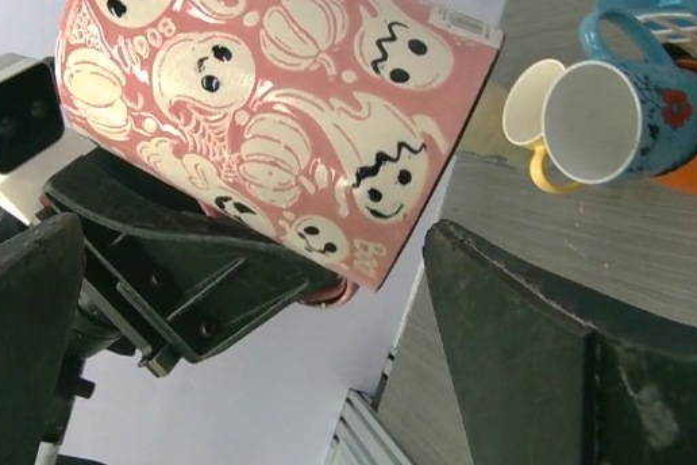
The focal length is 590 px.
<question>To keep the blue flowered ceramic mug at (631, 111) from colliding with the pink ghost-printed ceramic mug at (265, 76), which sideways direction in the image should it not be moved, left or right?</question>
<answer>Left.</answer>
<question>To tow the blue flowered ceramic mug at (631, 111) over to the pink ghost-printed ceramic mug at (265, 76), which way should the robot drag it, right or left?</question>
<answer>Left.</answer>
